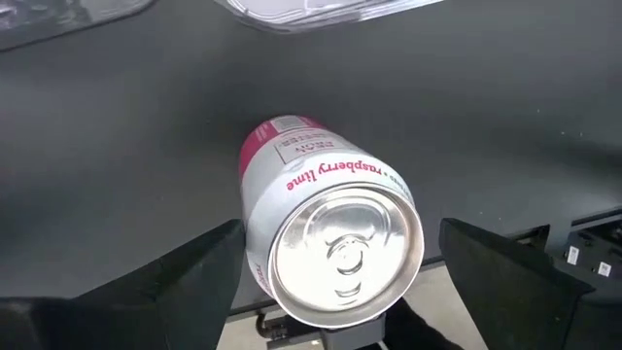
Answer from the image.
What's the depth to the red-pink soda can near [330, 242]?
105mm
Of the two, point [501, 252] and point [535, 150], which is closest to the camera?
point [501, 252]
How far back from point [56, 331] is point [290, 123] along the optical axis?
130mm
Compute the depth of point [367, 330] in camera coordinates.
226mm
Which is farther out, point [602, 184] or point [182, 129]?
point [602, 184]
